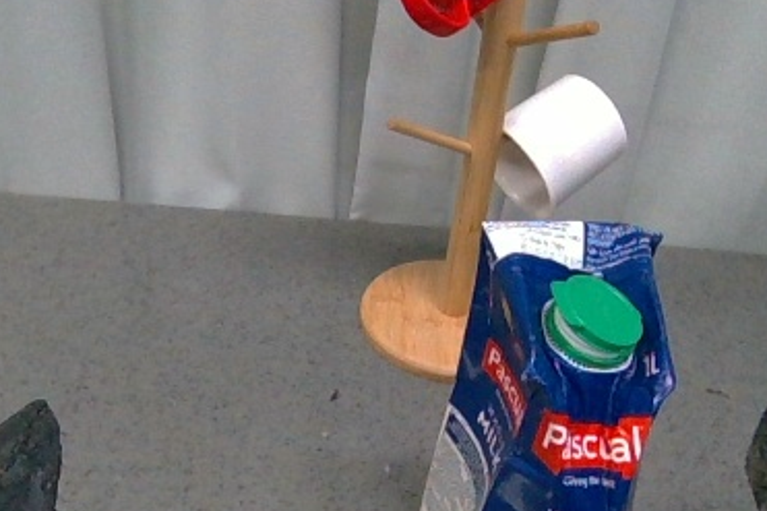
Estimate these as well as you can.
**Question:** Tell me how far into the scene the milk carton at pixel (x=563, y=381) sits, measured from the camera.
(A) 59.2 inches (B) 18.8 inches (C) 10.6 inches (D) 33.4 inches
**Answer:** C

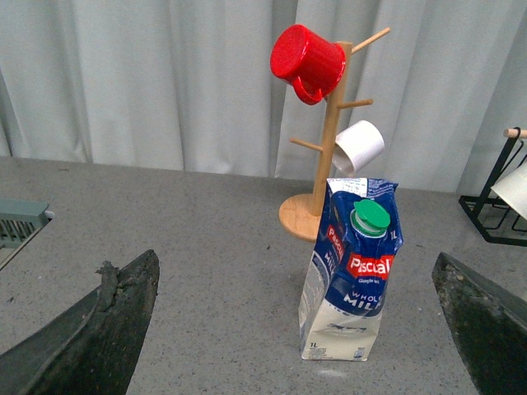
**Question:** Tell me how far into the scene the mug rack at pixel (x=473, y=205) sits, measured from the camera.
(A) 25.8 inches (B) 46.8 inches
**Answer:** A

